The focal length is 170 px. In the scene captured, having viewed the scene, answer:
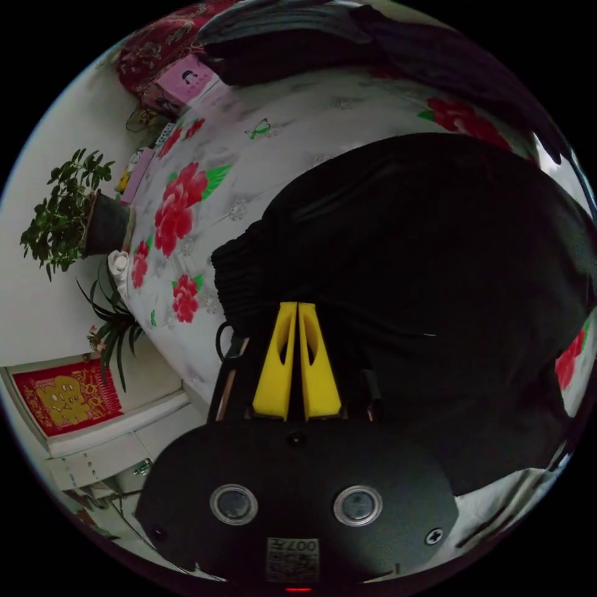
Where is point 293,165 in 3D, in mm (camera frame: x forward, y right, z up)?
(178, -11, 169)

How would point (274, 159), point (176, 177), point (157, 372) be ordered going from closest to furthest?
1. point (274, 159)
2. point (176, 177)
3. point (157, 372)

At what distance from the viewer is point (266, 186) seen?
0.192 m

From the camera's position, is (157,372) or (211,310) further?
(157,372)

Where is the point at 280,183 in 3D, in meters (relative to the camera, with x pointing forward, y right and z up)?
(0.185, -0.027, 0.146)

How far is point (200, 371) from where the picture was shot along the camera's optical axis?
0.785 feet

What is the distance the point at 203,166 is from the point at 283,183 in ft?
0.675

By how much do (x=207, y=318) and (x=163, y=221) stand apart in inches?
10.49

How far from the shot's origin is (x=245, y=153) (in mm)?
204

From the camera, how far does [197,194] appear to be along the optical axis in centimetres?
24.0

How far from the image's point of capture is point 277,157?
0.186 m

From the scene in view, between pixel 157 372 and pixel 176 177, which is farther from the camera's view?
pixel 157 372

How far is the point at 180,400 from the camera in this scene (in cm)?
158.9

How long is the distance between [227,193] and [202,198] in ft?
0.209

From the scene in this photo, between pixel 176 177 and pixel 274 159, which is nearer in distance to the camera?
pixel 274 159

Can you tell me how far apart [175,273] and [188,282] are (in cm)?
4.9

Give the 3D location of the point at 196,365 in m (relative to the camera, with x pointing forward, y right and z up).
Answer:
(0.242, -0.173, -0.102)

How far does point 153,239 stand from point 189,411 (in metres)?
2.163

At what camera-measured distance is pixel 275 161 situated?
0.614ft

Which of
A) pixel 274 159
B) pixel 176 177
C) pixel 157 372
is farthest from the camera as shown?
pixel 157 372

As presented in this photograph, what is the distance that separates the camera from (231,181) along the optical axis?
0.212 metres

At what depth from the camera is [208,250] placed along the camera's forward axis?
0.751 ft

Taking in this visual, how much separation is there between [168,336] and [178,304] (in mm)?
76
